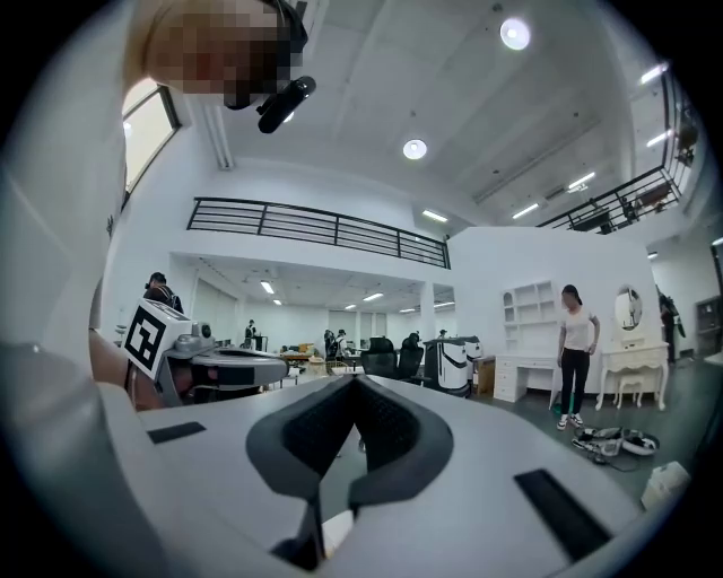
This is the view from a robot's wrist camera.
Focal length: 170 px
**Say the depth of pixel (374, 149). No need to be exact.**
3.8 m

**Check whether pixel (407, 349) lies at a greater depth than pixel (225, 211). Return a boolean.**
false

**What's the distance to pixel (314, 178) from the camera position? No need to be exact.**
3.6 m

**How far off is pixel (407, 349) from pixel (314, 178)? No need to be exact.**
4.1 m

